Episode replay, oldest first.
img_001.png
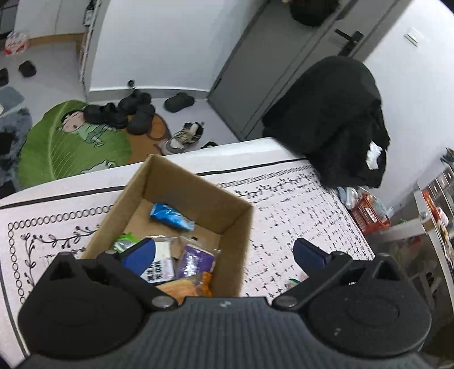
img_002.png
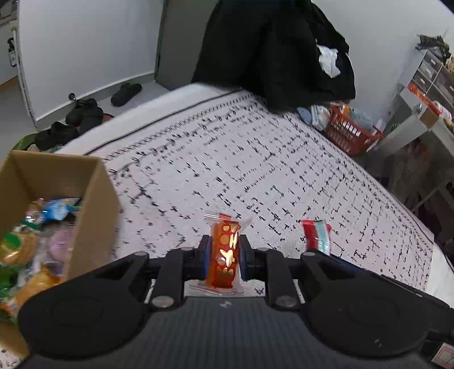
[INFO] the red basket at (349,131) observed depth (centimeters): 43.5
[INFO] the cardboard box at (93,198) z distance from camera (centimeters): 16.2
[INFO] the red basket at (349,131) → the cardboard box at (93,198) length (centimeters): 52.2
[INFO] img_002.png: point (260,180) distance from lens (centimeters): 32.3
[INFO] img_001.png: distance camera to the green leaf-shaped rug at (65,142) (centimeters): 74.8
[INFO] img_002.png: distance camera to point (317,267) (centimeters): 8.0
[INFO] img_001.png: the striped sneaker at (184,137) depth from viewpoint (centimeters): 101.7
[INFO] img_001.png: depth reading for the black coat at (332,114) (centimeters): 48.8
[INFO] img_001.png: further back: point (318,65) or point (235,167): point (318,65)
